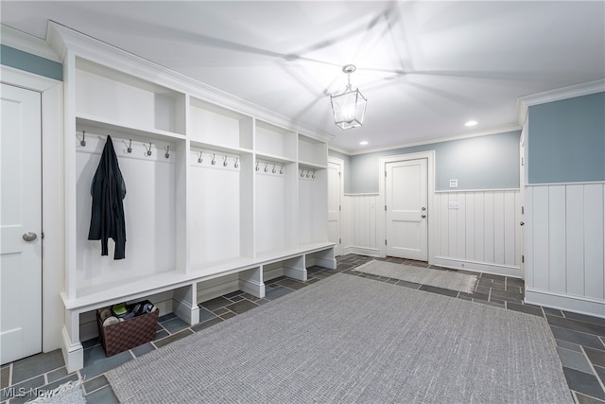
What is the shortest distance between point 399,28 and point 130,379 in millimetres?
3070

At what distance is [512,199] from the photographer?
411 cm

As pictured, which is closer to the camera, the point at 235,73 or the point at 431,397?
the point at 431,397

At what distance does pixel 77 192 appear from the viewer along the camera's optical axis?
2.16 metres

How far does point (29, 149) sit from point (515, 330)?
440 cm

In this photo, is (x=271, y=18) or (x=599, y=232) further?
(x=599, y=232)

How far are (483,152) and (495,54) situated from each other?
2.71 m

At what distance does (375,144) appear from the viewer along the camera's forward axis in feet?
17.4

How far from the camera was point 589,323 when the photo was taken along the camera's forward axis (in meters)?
2.51

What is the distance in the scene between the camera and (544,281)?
2.94 meters

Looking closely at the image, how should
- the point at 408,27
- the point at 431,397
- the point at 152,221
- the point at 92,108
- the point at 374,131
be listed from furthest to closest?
the point at 374,131, the point at 152,221, the point at 92,108, the point at 408,27, the point at 431,397

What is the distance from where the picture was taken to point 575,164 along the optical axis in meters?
2.81

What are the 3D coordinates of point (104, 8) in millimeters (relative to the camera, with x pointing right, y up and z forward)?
(-1300, 1266, 1653)

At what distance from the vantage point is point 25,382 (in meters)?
1.68

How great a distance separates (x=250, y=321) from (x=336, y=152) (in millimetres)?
4025

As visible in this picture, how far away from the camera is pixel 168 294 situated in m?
2.76

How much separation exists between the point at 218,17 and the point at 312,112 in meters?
1.91

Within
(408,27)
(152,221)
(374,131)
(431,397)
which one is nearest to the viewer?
(431,397)

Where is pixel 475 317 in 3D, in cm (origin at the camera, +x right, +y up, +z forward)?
(178, -119, 259)

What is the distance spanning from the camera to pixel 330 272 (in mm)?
4363

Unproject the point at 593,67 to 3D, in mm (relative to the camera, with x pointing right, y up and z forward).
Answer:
(2739, 1265, 2373)

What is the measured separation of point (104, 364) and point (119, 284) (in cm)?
64

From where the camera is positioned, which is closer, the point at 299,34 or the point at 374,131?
the point at 299,34
